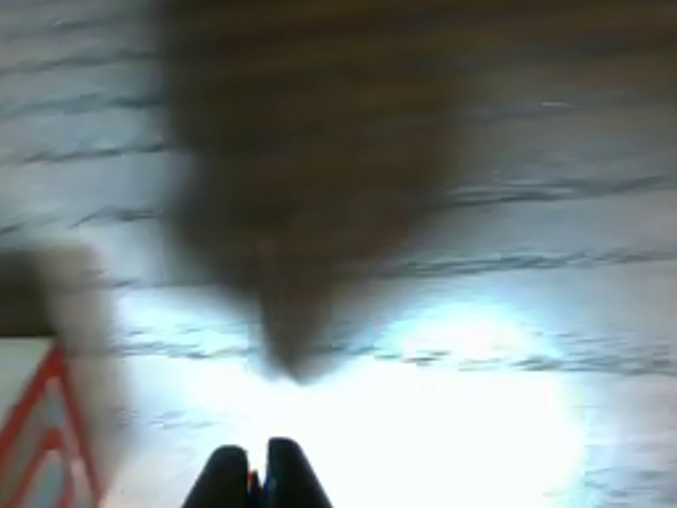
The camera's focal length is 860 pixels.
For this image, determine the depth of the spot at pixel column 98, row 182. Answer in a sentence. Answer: Its depth is about 4 in.
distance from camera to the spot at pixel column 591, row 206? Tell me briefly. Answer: Depth: 4 in.
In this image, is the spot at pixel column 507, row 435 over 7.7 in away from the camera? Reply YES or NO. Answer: NO.
